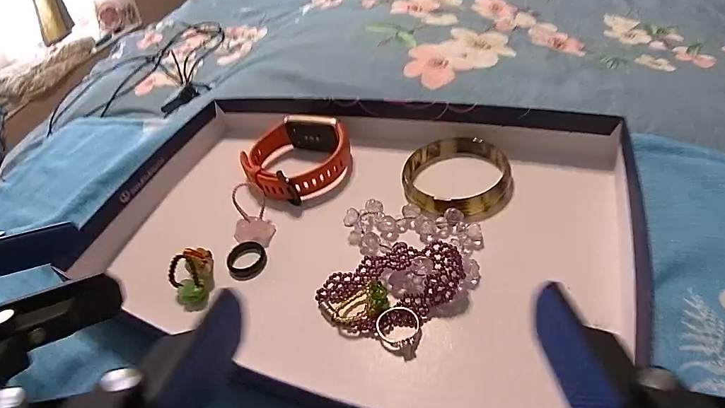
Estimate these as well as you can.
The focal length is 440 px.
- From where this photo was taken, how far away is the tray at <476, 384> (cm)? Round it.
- Close to 15 centimeters.
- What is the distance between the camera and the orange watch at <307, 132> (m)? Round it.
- The depth is 0.28 meters.
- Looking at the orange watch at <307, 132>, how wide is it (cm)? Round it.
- 7 centimeters, roughly.
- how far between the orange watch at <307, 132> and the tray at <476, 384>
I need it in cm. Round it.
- Close to 19 centimeters.
